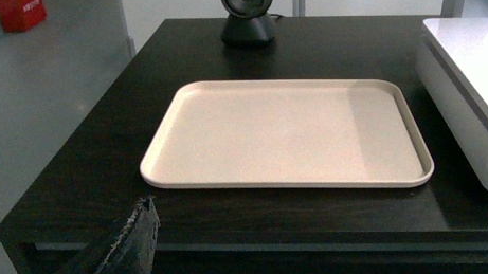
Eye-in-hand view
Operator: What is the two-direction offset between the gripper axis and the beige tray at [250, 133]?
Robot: 0.05 m left and 0.21 m down.
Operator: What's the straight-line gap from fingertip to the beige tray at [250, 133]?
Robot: 0.41 m.
